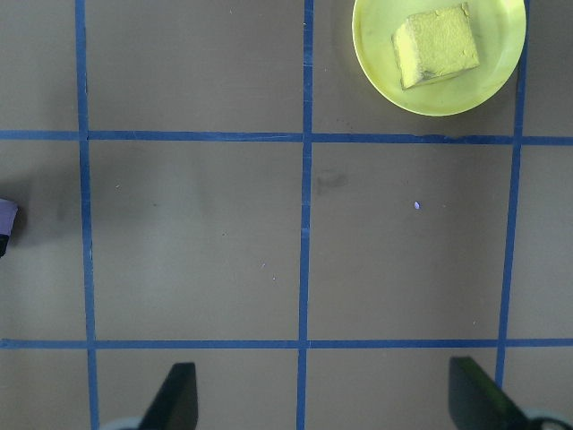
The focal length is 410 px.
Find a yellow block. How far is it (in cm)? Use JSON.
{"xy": [436, 42], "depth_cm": 39.2}
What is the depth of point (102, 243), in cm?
46.8
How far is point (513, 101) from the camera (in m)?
0.47
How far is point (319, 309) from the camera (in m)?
0.49
